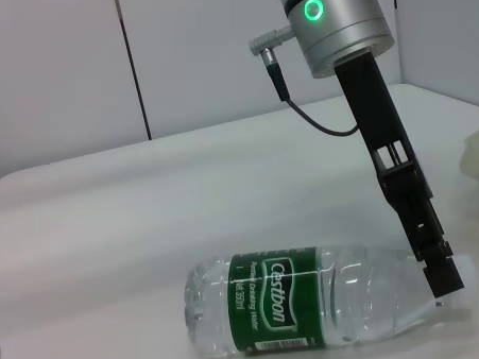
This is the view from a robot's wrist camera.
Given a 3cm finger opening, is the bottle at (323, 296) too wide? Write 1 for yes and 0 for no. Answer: 1
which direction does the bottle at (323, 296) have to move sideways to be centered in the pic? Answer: Left
